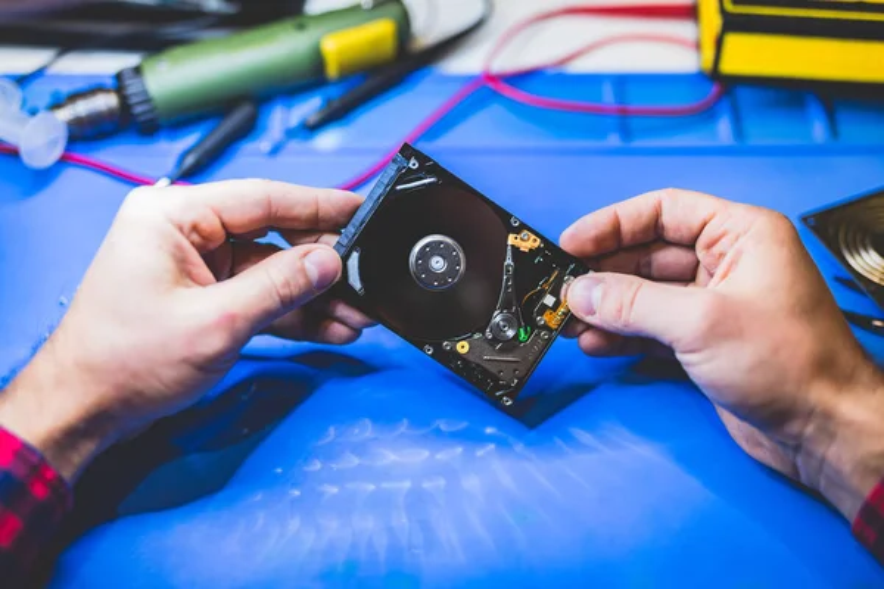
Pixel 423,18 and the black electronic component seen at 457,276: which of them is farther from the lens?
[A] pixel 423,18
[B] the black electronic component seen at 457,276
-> [A] pixel 423,18
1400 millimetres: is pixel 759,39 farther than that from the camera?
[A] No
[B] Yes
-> [A] No
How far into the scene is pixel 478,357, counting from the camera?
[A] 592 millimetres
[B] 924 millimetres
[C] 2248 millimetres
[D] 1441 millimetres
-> [A] 592 millimetres
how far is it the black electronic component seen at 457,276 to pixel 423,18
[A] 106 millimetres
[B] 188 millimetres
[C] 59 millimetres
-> [B] 188 millimetres
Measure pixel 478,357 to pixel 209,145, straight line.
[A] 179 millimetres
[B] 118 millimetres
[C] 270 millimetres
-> [A] 179 millimetres
